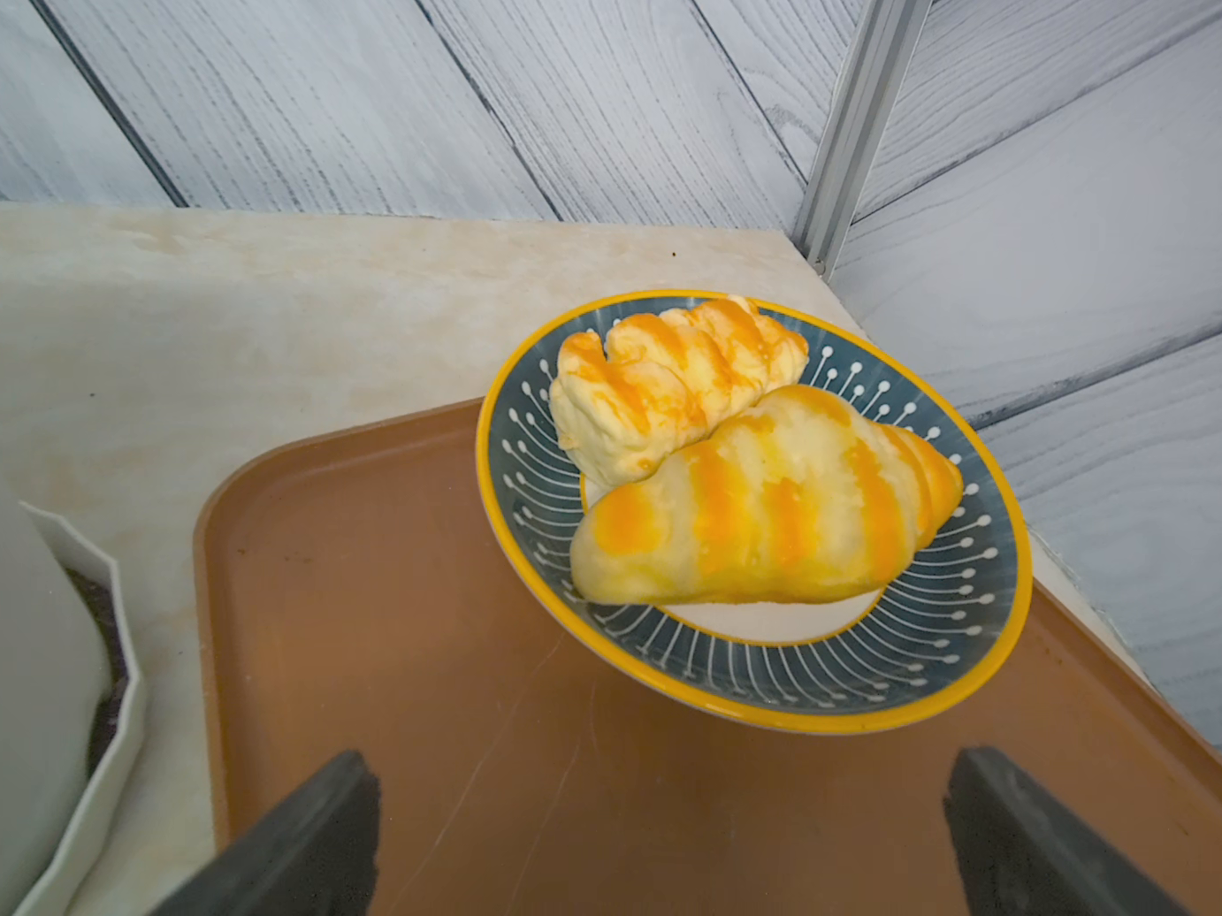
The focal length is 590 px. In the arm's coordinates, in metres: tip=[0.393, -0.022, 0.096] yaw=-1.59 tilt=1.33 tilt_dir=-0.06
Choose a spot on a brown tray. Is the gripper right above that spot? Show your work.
Brown tray: pixel (567, 792)
Where the gripper would land: (621, 901)
Gap right in the picture: about -0.016 m
Gap up in the picture: about 0.023 m
Picture right, in the arm's axes = (cos(yaw), sin(yaw)) = (cos(-1.59), sin(-1.59)) = (-0.019, -1.000)
Picture up, in the arm's axes = (-sin(yaw), cos(yaw)) = (1.000, -0.019)
Move = gap right * picture right + gap up * picture up = -0.016 * (-0.019, -1.000) + 0.023 * (1.000, -0.019) = (0.023, 0.016) m
Goal = tip + move = (0.393, -0.022) + (0.023, 0.016) = (0.416, -0.006) m
Length of the move = sqrt(0.023^2 + 0.016^2) = 0.028 m
Lined up (within 0.02 m)? 0.028 >= 0.02, so no
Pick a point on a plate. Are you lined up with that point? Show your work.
Plate: pixel (867, 663)
Where the gripper would land: (621, 901)
Gap right in the picture: about 0.070 m
Gap up in the picture: about 0.055 m
Picture right, in the arm's axes = (cos(yaw), sin(yaw)) = (cos(-1.59), sin(-1.59)) = (-0.019, -1.000)
Picture up, in the arm's axes = (-sin(yaw), cos(yaw)) = (1.000, -0.019)
Move = gap right * picture right + gap up * picture up = 0.070 * (-0.019, -1.000) + 0.055 * (1.000, -0.019) = (0.054, -0.071) m
Goal = tip + move = (0.393, -0.022) + (0.054, -0.071) = (0.447, -0.093) m
Length of the move = sqrt(0.054^2 + (-0.071)^2) = 0.089 m
Lined up (within 0.02 m)? 0.089 >= 0.02, so no
